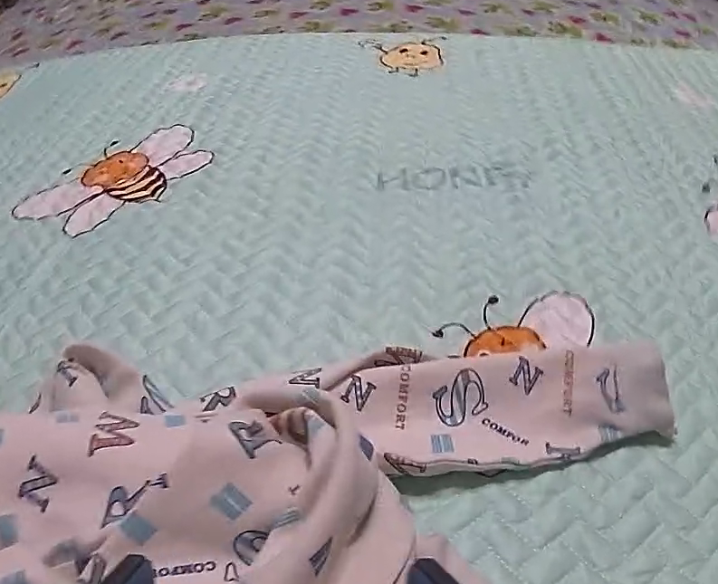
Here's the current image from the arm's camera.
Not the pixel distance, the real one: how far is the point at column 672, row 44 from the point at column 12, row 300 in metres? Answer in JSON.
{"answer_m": 0.891}
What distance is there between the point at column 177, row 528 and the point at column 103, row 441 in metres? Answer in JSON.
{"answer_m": 0.057}
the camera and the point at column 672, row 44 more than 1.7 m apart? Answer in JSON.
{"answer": false}
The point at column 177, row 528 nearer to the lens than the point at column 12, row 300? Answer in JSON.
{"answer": true}
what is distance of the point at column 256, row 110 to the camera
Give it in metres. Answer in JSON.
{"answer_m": 0.658}
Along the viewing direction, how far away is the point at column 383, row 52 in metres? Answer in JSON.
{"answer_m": 0.786}
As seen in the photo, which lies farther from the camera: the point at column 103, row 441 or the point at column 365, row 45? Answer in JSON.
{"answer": "point at column 365, row 45"}
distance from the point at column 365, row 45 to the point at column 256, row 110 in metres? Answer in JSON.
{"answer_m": 0.226}
